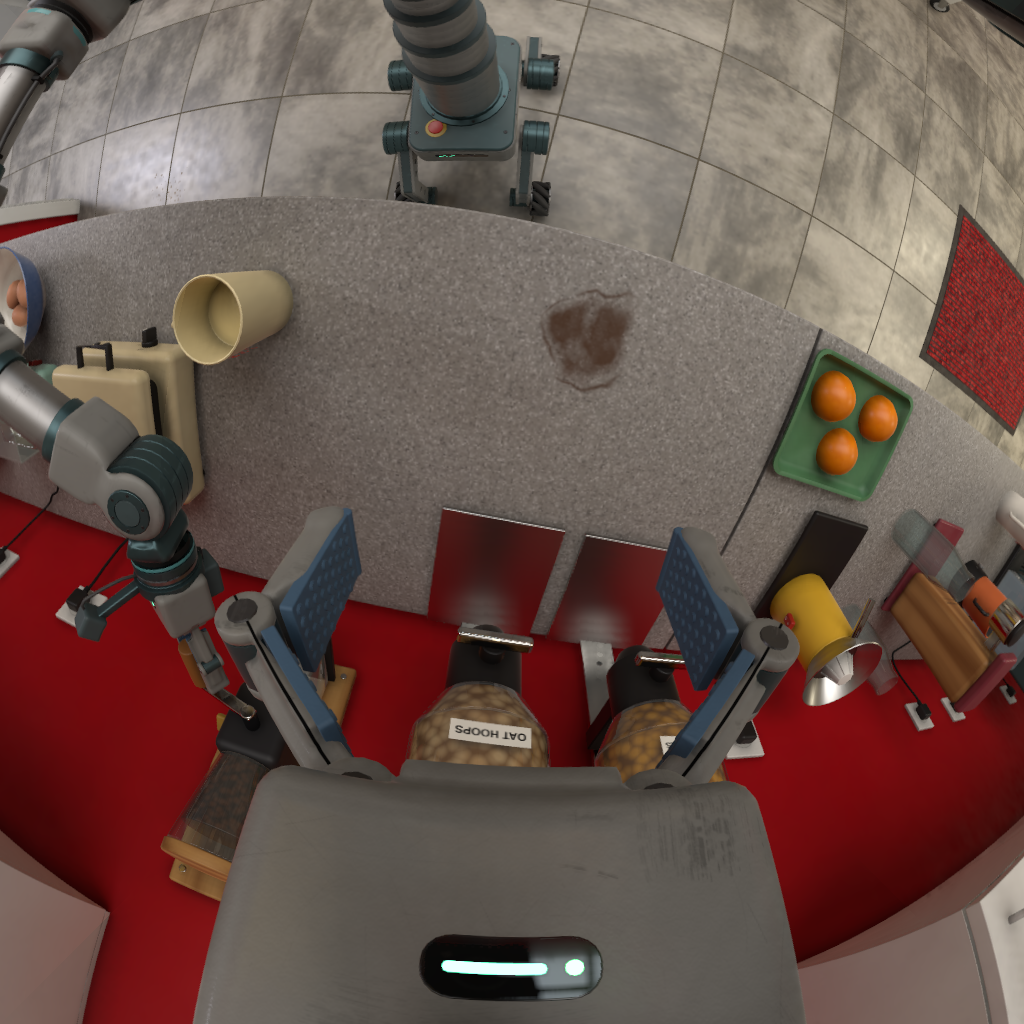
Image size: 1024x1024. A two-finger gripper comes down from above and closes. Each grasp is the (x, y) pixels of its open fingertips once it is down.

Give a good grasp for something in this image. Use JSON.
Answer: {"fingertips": [[235, 304], [252, 263]]}

